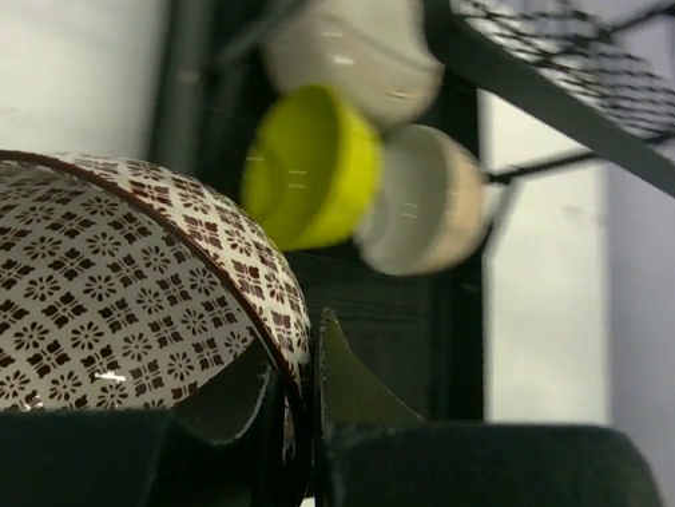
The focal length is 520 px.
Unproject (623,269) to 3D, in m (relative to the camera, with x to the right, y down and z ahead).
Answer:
(0.468, 0.026, 0.855)

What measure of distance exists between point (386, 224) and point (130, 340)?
0.968ft

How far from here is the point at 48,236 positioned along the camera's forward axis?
146 millimetres

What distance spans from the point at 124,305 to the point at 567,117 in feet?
0.60

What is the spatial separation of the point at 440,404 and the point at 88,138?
361 mm

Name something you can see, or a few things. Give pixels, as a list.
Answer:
- net-pattern bowl [67, 284]

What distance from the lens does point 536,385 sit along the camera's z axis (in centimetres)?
65.1

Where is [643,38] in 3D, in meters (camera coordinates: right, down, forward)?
(0.465, -0.327, 0.796)

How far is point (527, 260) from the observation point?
26.29 inches

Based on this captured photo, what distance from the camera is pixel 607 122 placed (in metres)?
0.22

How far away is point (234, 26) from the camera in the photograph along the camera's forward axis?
39.1 centimetres

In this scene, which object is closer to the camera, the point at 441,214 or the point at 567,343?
the point at 441,214

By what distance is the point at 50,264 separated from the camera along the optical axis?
0.15m

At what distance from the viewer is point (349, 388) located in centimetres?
9.2

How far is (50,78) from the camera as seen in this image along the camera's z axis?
1.130 ft

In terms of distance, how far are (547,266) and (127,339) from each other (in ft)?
2.08

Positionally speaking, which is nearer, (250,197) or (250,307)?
(250,307)

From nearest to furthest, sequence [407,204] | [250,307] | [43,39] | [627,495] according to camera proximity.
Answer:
[627,495] → [250,307] → [43,39] → [407,204]
